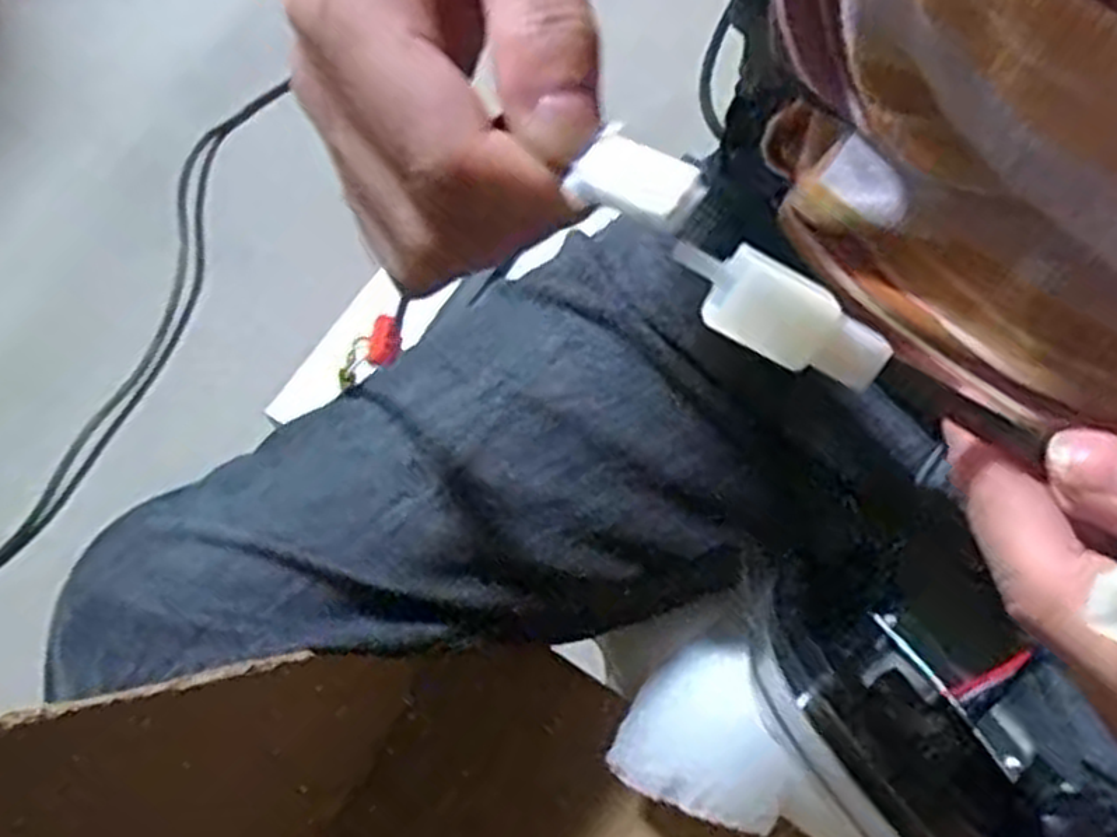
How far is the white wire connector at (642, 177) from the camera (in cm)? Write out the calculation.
Endpoints: (580, 156), (689, 215)
True size: about 2.0 cm
Size in the image = sqrt((689 - 580)^2 + (215 - 156)^2) = 124 px
Focal length: about 1010 px
Depth = focal length * true size / size in the image = 1010 * 2.0 / 124 = 16.3 cm
